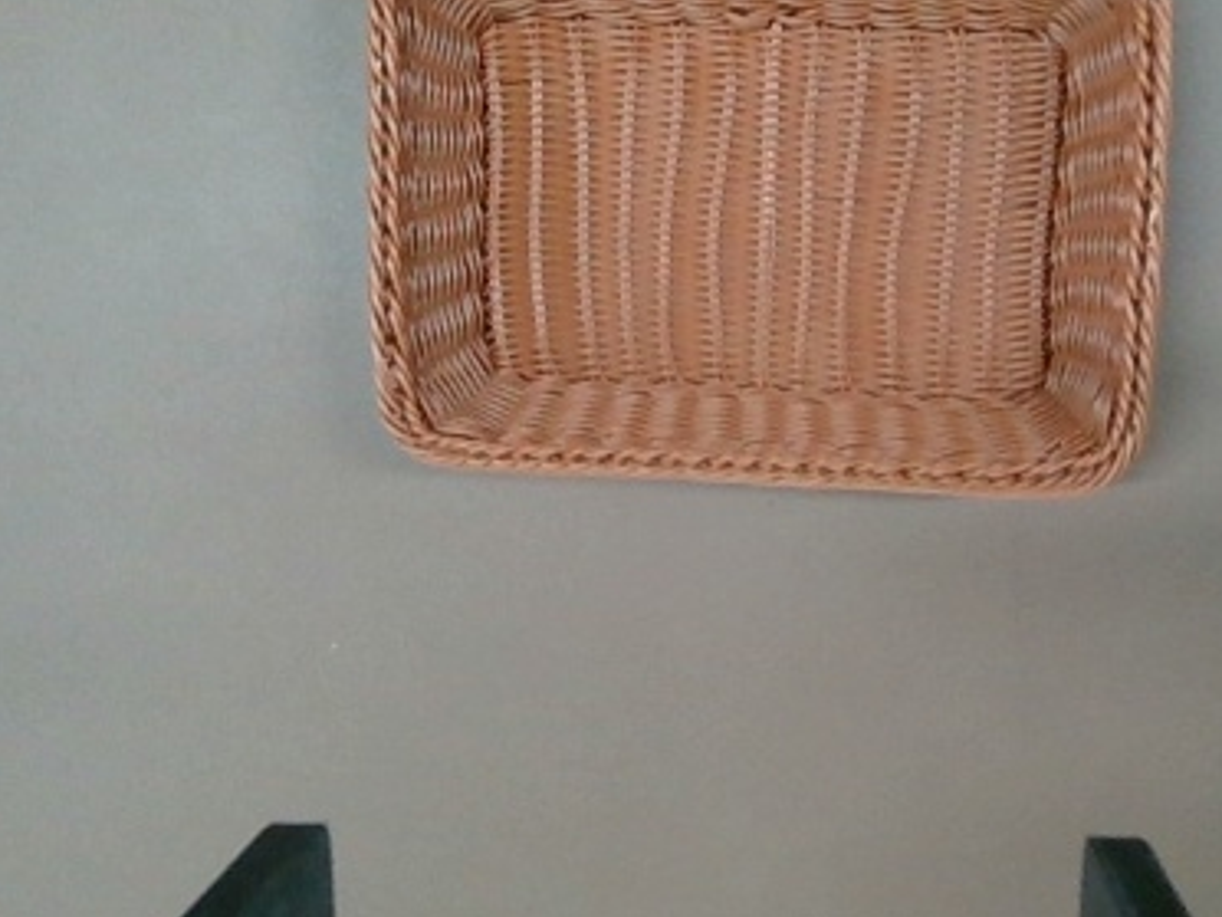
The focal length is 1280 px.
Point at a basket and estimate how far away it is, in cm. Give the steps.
Position in the image: (753, 195)
Opposite edges: (371, 182), (1162, 212)
Span in pixels = sqrt((1162 - 371)^2 + (212 - 182)^2) = 792 px
True span ≈ 34.4 cm
Depth = focal length * true span / span in pixels = 1280 * 34.4 / 792 = 55.6 cm
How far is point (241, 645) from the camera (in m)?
0.65
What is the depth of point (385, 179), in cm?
55.7
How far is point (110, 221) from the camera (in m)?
0.62
